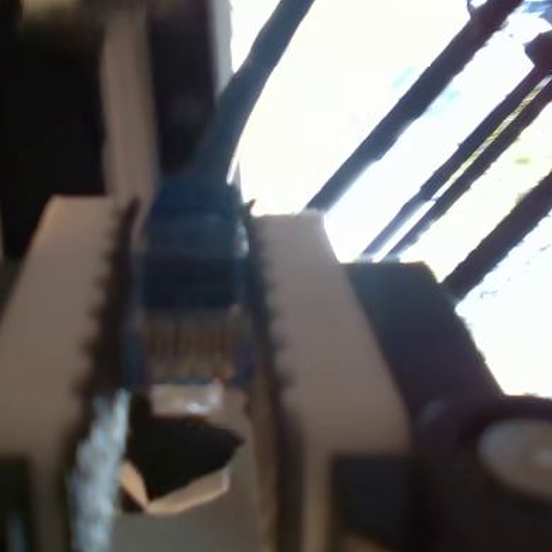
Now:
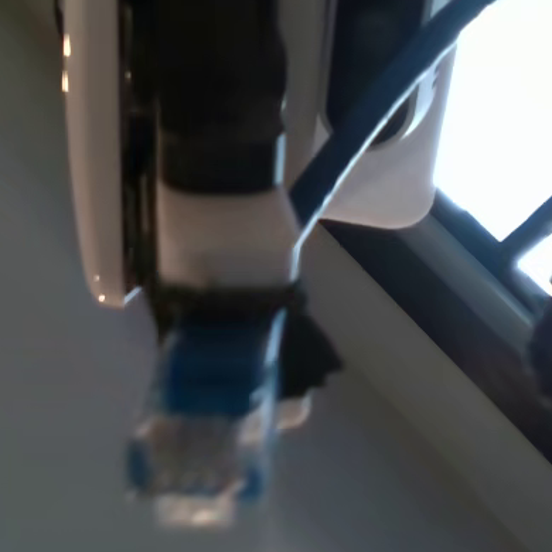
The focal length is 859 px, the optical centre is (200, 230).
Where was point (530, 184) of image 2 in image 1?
[280, 202]
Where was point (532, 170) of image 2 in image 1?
[282, 189]
